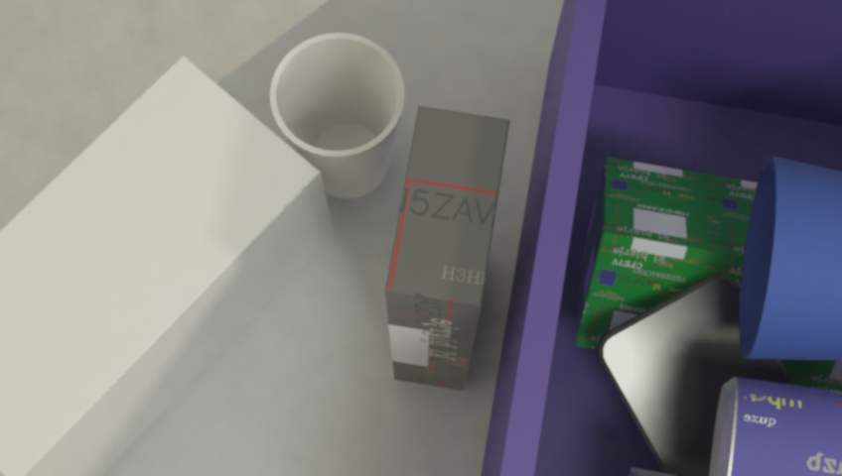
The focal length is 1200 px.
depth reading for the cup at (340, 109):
26.7 inches
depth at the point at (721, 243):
22.6 inches
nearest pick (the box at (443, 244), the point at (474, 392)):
the box at (443, 244)
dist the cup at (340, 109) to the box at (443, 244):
8.8 inches
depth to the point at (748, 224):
23.2 inches
